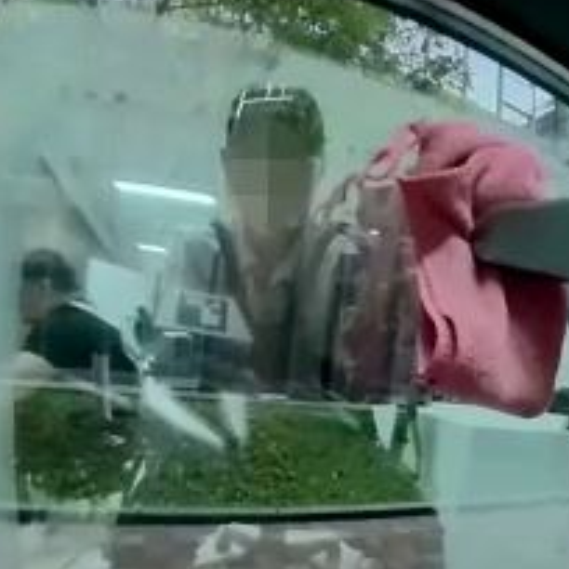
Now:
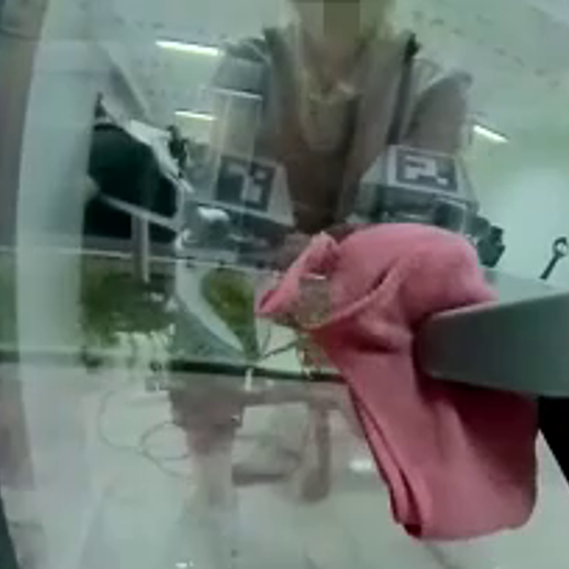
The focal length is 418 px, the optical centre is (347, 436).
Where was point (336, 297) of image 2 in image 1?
moved
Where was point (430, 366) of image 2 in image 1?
moved
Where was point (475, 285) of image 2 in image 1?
moved
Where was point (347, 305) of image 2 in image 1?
moved
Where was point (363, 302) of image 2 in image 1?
moved
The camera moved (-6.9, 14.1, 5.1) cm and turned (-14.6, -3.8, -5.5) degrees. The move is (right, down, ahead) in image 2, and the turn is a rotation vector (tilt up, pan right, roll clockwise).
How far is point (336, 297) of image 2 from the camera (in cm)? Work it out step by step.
Match in image 1: it moved, so can't triangulate
Depth ≈ 15.8 cm
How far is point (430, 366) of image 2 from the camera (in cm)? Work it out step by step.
Match in image 1: it moved, so can't triangulate
Depth ≈ 15.8 cm
